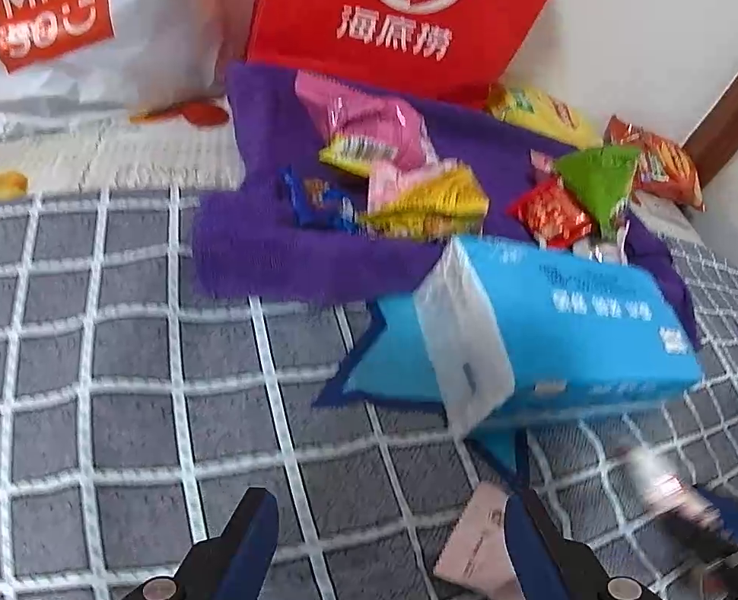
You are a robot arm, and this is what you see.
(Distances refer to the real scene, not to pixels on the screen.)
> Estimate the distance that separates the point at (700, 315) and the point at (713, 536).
That's roughly 29.1 cm.
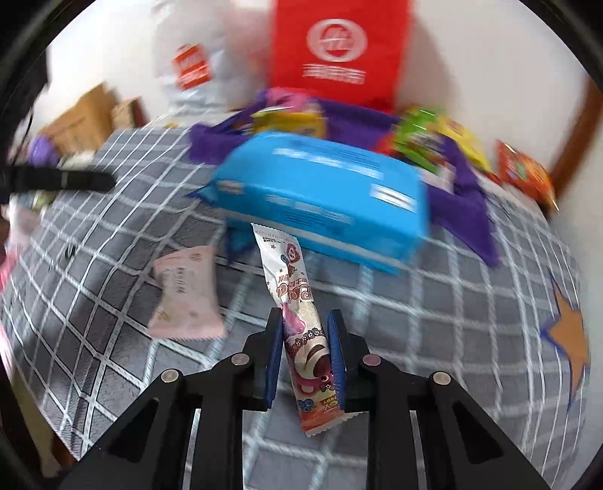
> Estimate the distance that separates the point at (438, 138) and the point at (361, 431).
That's roughly 27.9 cm.
